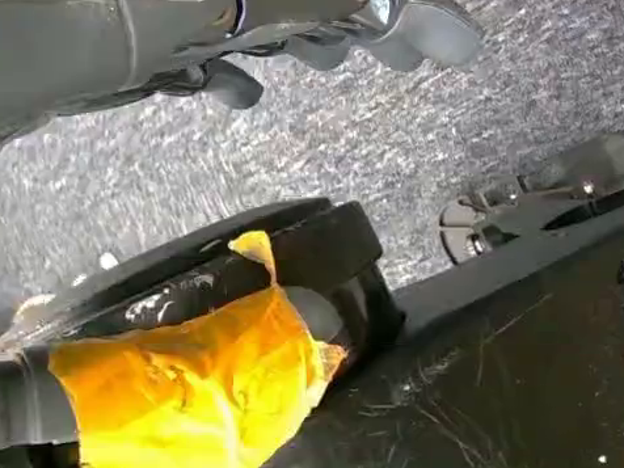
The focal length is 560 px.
Q: Identify the one closer to the camera: the spot at 81,235 or the spot at 573,362. Answer in JSON.
A: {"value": "spot at 573,362"}
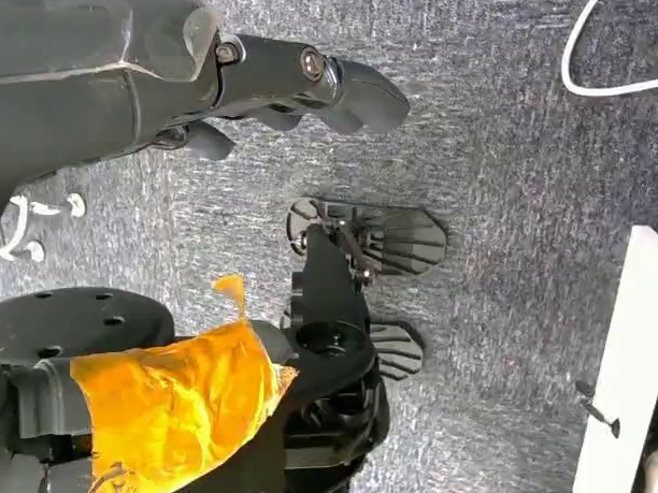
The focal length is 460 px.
Q: Identify the one closer to the camera: the spot at 631,460 or the spot at 358,25. Answer in JSON.
A: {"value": "spot at 631,460"}
